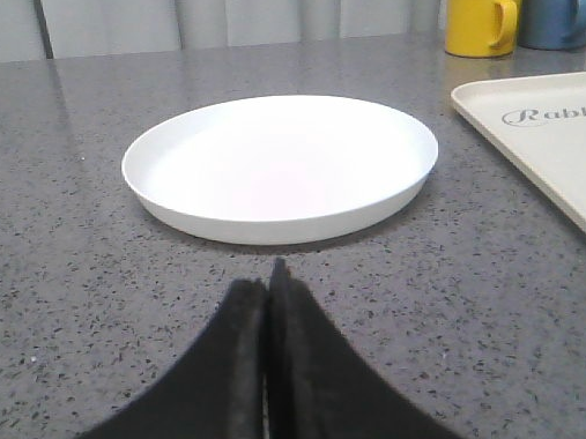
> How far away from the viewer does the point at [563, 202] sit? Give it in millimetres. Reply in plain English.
I'd estimate 282 millimetres.
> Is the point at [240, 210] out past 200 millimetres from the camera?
Yep
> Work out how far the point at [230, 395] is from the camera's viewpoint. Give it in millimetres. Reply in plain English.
About 75 millimetres.
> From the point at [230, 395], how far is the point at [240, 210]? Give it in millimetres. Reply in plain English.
I'd say 236 millimetres.
